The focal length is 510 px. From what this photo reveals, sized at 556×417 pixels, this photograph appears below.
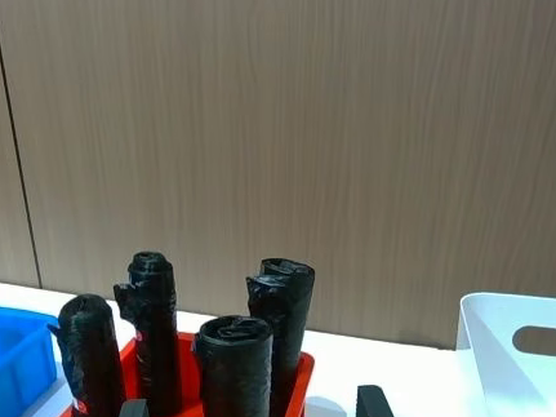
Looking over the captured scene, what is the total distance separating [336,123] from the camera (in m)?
0.570

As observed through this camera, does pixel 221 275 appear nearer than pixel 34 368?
No

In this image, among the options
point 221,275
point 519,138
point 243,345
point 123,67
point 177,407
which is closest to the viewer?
point 243,345

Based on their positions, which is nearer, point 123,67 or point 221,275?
point 123,67

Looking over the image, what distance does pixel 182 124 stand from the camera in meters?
0.613

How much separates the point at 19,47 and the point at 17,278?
336mm

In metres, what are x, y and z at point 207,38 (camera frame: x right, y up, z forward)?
(-0.080, 0.189, 0.578)

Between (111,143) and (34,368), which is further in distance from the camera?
(111,143)

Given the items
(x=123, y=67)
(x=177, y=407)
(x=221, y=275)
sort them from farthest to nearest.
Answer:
(x=221, y=275), (x=123, y=67), (x=177, y=407)

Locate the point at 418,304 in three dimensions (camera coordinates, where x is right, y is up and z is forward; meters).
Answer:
(0.165, -0.113, 0.605)

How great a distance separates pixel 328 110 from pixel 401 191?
120mm

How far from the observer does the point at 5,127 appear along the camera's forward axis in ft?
2.200

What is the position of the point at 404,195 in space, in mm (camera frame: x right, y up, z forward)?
(138, 13, 574)

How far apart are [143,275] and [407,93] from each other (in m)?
0.325

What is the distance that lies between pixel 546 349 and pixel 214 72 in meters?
0.487

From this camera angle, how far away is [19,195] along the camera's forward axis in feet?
2.286

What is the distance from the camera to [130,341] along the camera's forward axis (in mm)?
471

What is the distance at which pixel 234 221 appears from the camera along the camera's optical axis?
631mm

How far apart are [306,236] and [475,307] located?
0.207 metres

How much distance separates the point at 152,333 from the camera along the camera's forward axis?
0.441 metres

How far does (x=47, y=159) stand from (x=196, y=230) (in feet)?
0.752

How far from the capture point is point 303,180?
596 mm

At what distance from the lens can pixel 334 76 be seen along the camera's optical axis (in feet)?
1.826
